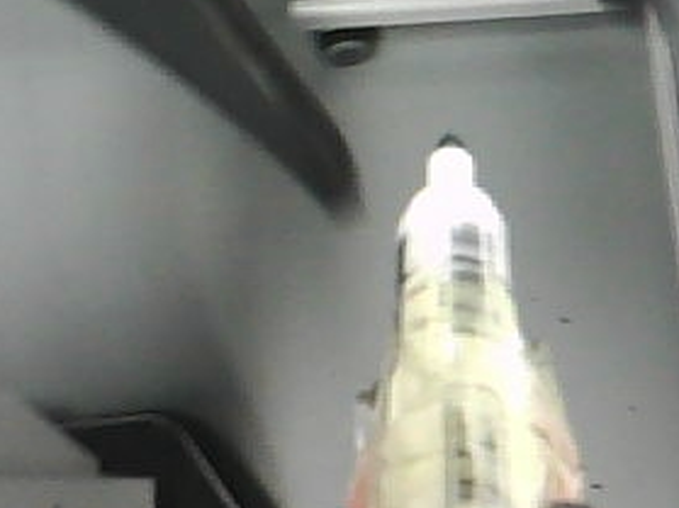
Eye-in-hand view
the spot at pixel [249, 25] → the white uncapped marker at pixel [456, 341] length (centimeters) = 5.5
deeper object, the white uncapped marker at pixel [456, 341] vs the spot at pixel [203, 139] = spot at pixel [203, 139]
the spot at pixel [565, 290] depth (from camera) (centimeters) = 116.1
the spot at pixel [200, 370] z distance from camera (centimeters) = 117.6
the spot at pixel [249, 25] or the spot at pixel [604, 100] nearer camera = spot at pixel [249, 25]
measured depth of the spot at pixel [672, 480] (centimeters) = 108.9
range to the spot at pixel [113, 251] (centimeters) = 122.6
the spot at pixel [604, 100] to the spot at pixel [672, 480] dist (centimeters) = 39.4
